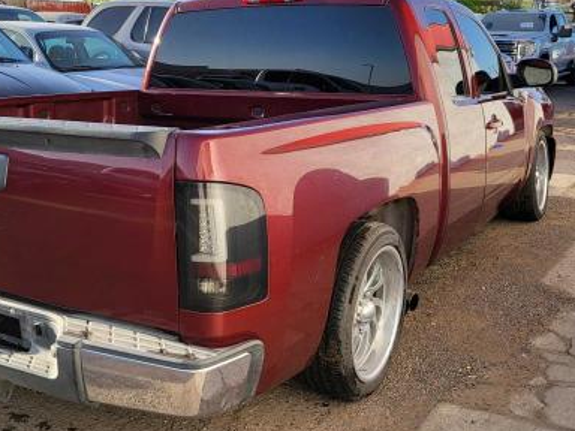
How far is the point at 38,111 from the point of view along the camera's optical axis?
398 cm

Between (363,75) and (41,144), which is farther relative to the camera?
(363,75)

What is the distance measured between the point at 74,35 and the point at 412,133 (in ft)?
25.2

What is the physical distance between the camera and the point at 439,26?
4337 mm

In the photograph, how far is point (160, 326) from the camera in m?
2.49

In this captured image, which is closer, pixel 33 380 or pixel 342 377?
pixel 33 380

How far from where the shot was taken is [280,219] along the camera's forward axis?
2563 mm

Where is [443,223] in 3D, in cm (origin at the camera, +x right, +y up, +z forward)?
(87, -5, 421)

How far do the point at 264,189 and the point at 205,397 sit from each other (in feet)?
2.31

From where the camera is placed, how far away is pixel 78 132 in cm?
240

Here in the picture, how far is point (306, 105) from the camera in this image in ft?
13.7

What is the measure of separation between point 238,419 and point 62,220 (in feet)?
4.11

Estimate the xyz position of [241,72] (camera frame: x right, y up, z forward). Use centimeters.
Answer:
(-27, 83, 434)

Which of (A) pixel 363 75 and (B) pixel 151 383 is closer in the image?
(B) pixel 151 383

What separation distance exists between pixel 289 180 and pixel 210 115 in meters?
1.95

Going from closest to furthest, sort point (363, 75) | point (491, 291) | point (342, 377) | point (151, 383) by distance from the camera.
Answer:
point (151, 383)
point (342, 377)
point (363, 75)
point (491, 291)

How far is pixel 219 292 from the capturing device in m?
2.40

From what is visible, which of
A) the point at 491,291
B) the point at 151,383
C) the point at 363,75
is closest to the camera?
the point at 151,383

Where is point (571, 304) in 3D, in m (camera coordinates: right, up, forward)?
(1.77, -0.56, 4.78)

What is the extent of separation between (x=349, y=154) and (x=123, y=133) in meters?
1.03

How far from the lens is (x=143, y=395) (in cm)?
239

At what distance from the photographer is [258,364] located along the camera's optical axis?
2.58 meters

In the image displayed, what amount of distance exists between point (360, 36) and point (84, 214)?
2105mm
